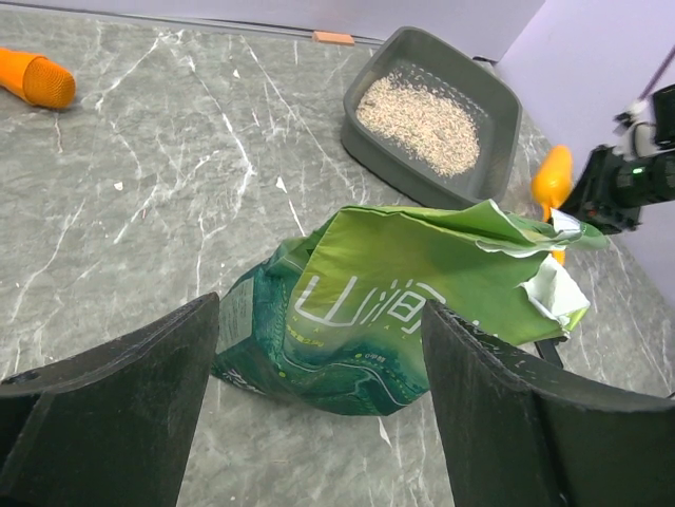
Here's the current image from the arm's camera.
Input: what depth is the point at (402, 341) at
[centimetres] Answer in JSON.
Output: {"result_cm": 27.7}
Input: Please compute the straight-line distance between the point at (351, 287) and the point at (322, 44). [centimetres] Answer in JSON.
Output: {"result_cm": 60.0}
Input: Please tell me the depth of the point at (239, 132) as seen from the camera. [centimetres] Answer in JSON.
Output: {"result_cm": 52.2}
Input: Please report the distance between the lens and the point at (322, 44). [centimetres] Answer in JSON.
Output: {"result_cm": 69.1}
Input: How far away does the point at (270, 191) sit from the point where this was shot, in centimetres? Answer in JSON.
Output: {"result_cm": 49.2}
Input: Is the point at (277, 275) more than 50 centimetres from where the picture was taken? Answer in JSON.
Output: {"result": false}
